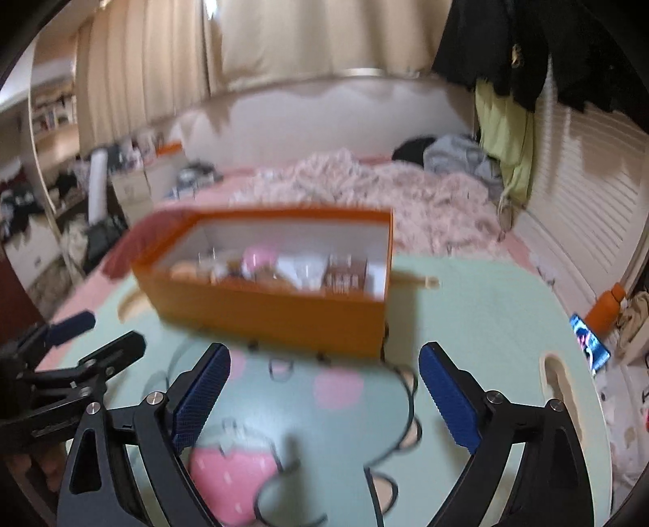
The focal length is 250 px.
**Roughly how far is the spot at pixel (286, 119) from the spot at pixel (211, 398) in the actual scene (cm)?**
151.1 cm

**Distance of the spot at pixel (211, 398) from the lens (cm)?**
8.5 cm

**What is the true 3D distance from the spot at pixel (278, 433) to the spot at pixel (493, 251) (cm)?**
62.9 cm

